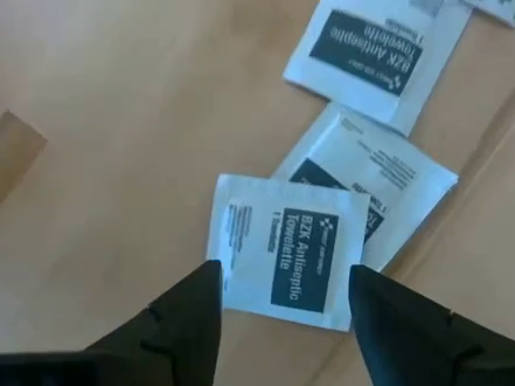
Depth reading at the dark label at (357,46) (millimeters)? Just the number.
142

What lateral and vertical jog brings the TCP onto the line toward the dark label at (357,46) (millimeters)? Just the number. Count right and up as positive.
(28, 66)

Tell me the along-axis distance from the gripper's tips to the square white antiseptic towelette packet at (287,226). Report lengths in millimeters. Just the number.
37

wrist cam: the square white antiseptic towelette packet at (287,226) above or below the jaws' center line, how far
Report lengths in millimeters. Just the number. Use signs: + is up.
2

